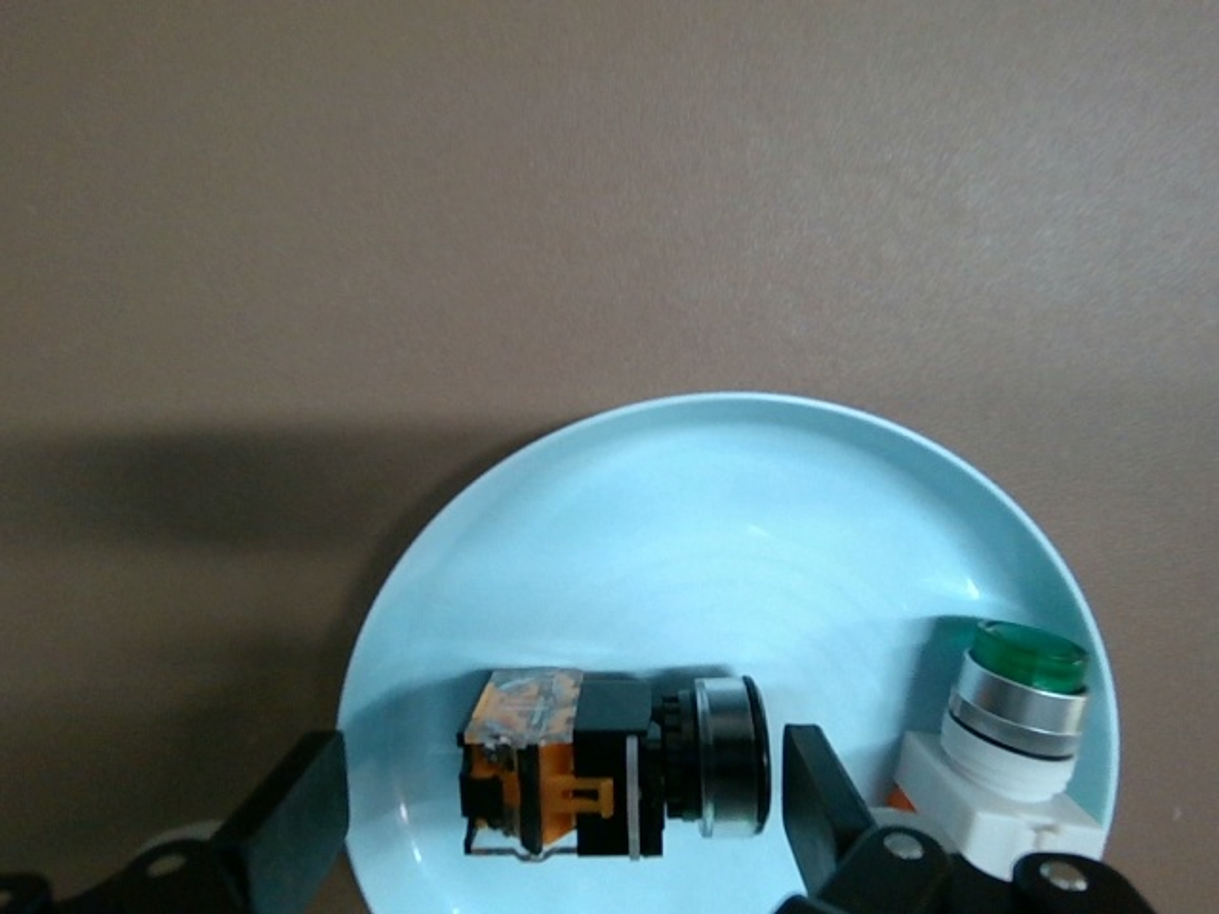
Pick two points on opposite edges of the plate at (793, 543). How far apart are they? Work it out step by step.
Physical span ~ 17.3 cm
Edges: (353, 654), (1103, 654)
Apparent span = 1103 - 353 = 750 px
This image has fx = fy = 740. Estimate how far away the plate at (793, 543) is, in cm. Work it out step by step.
Distance from the camera = focal length * physical span / apparent span = 740 * 17.3 / 750 = 17.1 cm
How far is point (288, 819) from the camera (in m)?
0.123
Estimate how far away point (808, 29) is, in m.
0.166
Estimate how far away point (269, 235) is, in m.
0.172
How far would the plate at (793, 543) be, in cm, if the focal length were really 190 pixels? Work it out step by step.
Distance from the camera = focal length * physical span / apparent span = 190 * 17.3 / 750 = 4.4 cm
